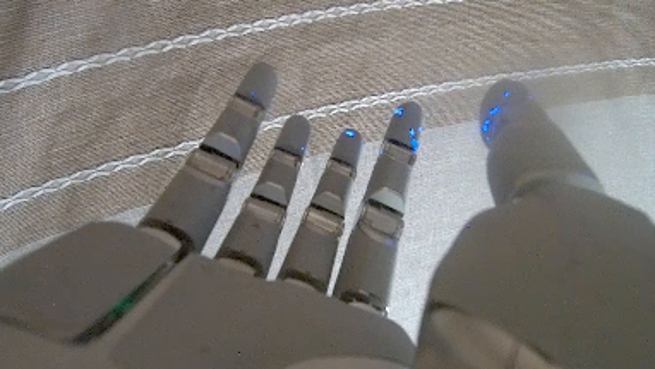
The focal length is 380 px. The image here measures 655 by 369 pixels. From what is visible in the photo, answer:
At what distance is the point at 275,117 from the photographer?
0.484 m

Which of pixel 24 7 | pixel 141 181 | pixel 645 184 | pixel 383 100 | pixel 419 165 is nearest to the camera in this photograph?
pixel 24 7

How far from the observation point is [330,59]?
0.483 m

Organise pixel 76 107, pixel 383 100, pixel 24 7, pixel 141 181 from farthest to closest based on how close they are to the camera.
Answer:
1. pixel 383 100
2. pixel 141 181
3. pixel 76 107
4. pixel 24 7

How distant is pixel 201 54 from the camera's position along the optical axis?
440mm

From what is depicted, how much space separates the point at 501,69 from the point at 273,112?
1.116ft

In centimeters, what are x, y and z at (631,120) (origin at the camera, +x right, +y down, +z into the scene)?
(54.1, -10.4, 67.8)

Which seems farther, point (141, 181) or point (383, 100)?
point (383, 100)

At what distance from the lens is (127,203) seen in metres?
0.465

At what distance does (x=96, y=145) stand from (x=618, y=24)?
2.536ft

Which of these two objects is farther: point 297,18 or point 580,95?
point 580,95

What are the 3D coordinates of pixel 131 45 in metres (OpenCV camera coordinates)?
(-0.212, -0.139, 0.419)

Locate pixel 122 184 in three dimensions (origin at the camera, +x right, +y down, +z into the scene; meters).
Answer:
(-0.243, 0.000, 0.458)

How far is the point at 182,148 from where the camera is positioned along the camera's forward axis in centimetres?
46.2

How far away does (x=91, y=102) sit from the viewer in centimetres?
42.5

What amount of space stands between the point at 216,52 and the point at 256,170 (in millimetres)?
139

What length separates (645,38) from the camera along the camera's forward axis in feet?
2.095

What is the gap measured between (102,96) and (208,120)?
0.113 m

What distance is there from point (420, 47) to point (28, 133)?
47.0 centimetres

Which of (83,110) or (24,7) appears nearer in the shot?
(24,7)

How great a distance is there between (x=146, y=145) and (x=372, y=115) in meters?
0.286

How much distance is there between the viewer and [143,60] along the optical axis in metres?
0.427

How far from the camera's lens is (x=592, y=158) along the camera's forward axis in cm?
67.2
